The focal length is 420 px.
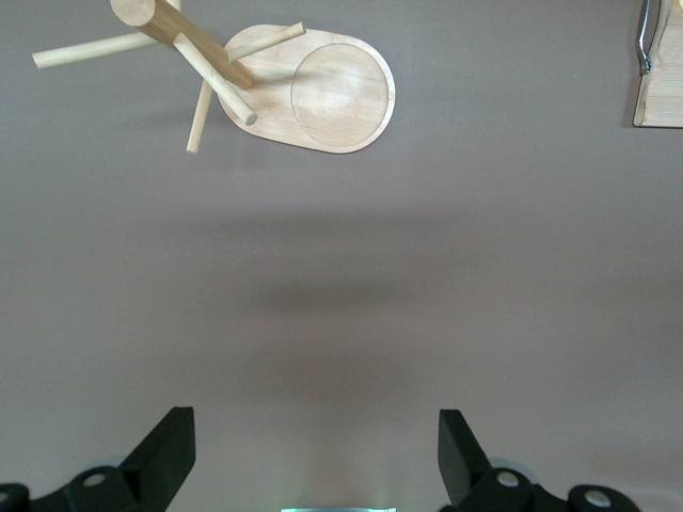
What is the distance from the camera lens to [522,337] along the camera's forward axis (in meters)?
0.608

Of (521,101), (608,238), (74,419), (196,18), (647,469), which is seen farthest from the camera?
(647,469)

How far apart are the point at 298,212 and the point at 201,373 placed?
28.3cm

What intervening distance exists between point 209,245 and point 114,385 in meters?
0.268

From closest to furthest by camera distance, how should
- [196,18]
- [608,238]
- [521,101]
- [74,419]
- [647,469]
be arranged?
[196,18], [521,101], [608,238], [74,419], [647,469]

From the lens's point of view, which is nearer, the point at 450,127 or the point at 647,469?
the point at 450,127

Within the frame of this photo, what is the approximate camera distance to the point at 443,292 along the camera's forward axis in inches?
23.01

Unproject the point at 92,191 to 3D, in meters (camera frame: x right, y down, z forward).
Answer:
(-0.327, -0.090, 0.532)

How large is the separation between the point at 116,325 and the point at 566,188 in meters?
0.649

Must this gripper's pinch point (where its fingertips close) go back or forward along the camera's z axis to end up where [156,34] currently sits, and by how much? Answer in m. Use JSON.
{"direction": "forward", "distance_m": 0.085}

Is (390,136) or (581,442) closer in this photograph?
(390,136)

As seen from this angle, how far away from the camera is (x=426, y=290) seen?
583 millimetres

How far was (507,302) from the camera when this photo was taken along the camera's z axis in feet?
1.940

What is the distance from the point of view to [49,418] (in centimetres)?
62.5

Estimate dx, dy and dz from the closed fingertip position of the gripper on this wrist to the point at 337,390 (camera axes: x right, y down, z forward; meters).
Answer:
(0.000, 0.135, 0.460)

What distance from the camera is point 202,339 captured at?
0.595m

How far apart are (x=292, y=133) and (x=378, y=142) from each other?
10.8cm

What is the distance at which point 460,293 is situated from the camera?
1.921 ft

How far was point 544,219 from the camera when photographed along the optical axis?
0.559 m

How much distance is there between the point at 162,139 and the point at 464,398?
564 millimetres

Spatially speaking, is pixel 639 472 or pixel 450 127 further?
pixel 639 472

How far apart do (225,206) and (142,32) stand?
308 millimetres

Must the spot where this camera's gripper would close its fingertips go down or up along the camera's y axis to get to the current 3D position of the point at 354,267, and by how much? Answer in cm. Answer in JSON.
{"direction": "up", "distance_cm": 5.3}

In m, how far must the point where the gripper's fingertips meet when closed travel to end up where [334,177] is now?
0.409

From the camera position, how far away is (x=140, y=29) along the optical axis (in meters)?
0.236

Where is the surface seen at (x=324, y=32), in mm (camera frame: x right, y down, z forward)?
(-23, -267, 481)

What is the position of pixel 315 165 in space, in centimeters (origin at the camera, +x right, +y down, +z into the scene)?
(-3.8, -12.2, 53.1)
